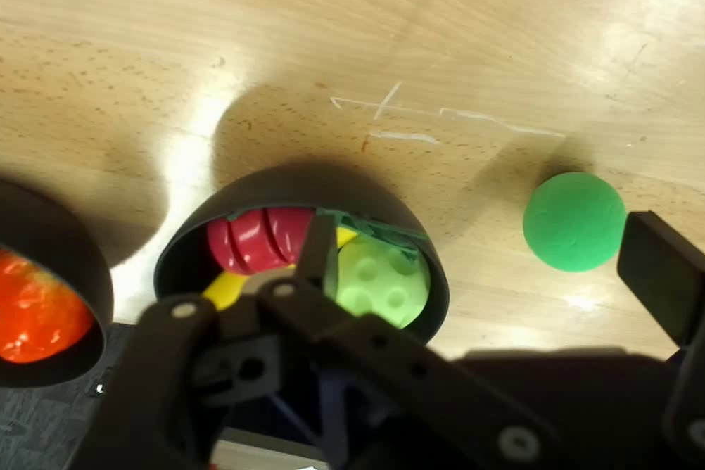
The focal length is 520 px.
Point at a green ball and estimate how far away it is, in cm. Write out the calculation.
Pixel: (573, 221)
Edges: (564, 271), (583, 172)
Apparent size = √((583 - 564)² + (271 - 172)²) = 101 px
Physical size ≈ 5.9 cm
Depth = focal length · physical size / apparent size = 520 · 5.9 / 101 = 30.4 cm
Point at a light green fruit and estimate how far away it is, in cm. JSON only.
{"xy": [383, 281], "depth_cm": 30.5}
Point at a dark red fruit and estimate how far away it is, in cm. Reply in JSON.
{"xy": [259, 238], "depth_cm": 26.3}
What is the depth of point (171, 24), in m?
0.26
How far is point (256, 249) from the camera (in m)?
0.27
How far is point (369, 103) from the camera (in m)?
0.29
